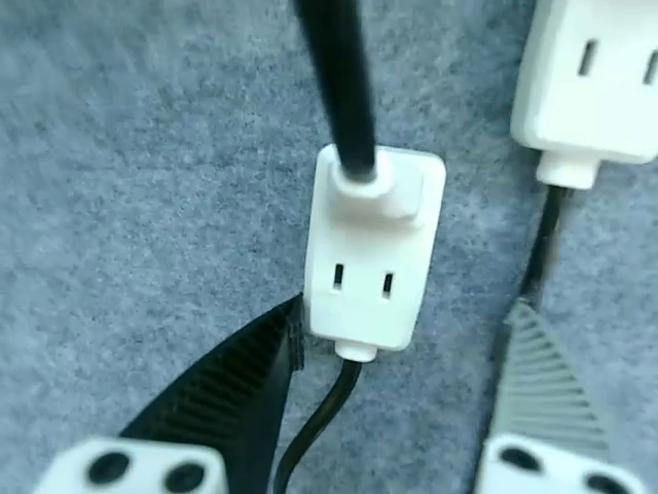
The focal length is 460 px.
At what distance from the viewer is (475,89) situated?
11.2 cm

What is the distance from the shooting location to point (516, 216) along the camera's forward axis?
118 mm

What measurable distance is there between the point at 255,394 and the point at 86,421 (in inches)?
3.96

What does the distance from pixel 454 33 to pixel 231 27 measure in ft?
0.181

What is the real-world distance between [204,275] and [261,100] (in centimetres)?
5.4

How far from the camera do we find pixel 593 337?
122 millimetres

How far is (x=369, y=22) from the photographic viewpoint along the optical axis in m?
0.112

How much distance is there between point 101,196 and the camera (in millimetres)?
138

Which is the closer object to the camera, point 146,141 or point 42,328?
point 146,141

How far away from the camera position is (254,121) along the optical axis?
0.124 m

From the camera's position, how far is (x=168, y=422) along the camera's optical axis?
0.085m

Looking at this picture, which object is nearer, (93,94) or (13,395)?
(93,94)

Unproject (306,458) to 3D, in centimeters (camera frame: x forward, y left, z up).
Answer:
(15.1, 0.7, -6.8)

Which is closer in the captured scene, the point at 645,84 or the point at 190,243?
the point at 645,84

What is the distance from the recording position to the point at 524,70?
3.86 inches

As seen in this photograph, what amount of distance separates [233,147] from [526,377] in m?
0.091

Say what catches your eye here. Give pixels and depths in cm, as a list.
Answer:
- socket (370, 268): 10.9 cm

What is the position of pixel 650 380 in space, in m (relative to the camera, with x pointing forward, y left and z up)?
(0.123, -0.085, -0.035)
